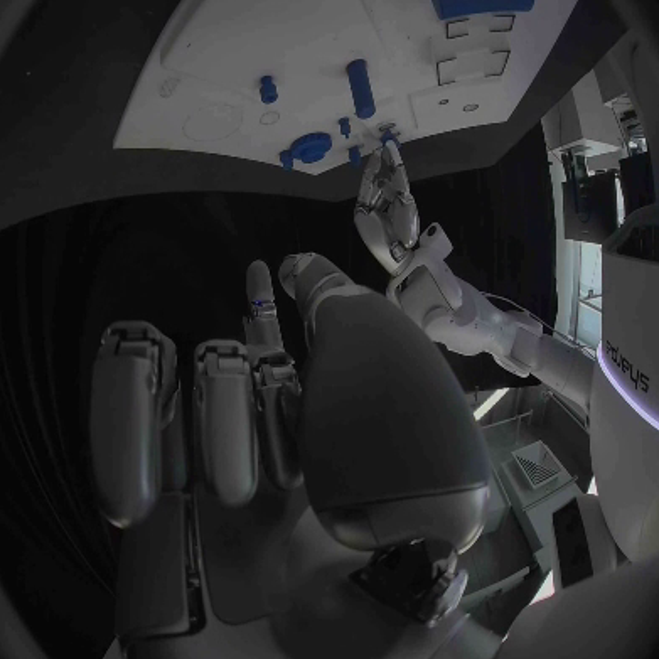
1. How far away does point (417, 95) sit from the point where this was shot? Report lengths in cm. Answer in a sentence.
From the viewpoint of this photo, point (417, 95) is 19.9 cm away.
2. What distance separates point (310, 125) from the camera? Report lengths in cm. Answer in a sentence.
From where the picture was taken, point (310, 125) is about 24.2 cm away.
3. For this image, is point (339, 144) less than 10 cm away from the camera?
No.
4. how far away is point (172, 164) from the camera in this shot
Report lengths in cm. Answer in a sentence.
In camera coordinates, point (172, 164) has a depth of 21.5 cm.
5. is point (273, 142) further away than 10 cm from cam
Yes.
